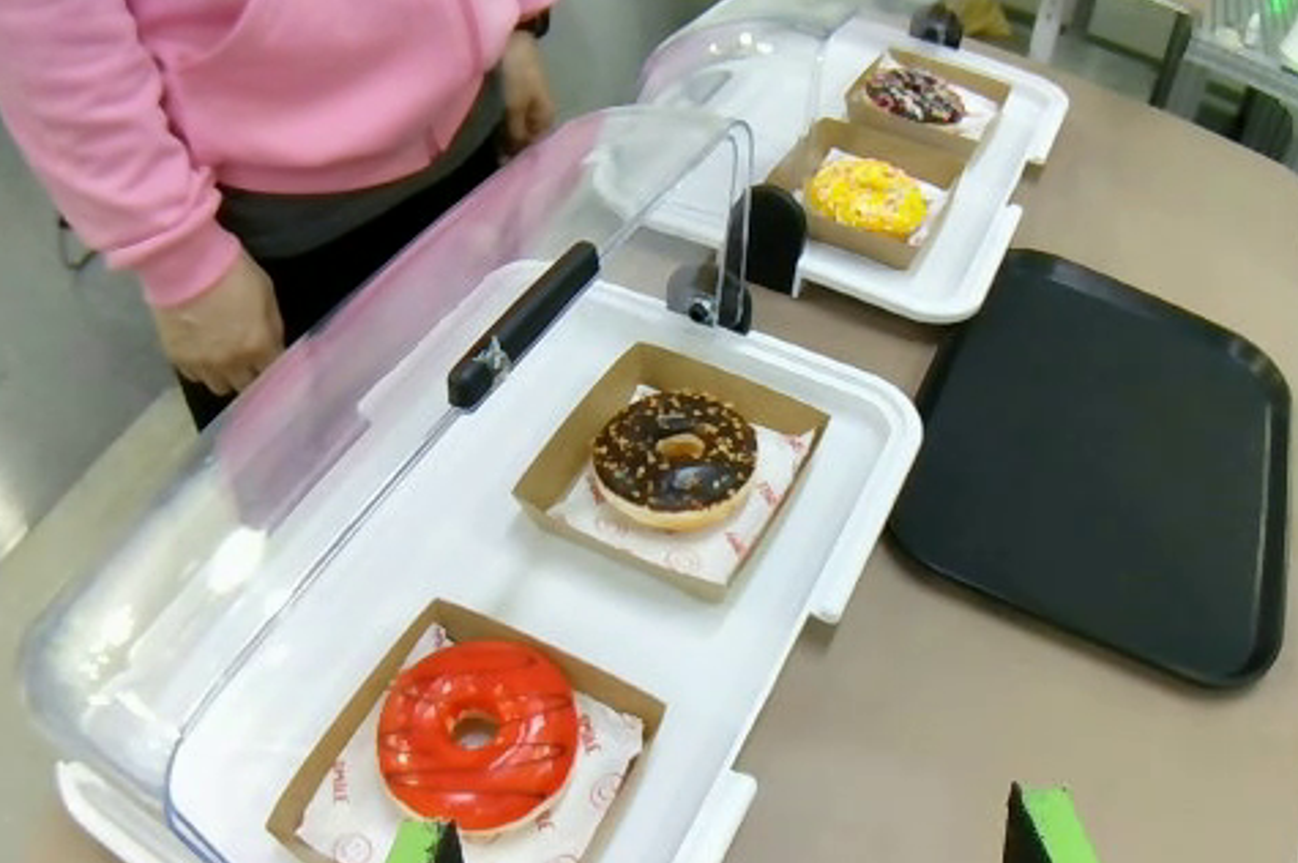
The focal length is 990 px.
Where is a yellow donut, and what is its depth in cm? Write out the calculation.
Location: (859, 189)
Endpoints: (814, 176), (926, 213)
Span in the image = √((926 − 814)² + (213 − 176)²) = 118 px
True span ≈ 9.0 cm
Distance = focal length × true span ÷ span in the image = 990 × 9.0 ÷ 118 = 75.5 cm
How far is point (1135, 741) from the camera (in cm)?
48.7
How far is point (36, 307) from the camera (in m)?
1.899
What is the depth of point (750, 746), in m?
0.476
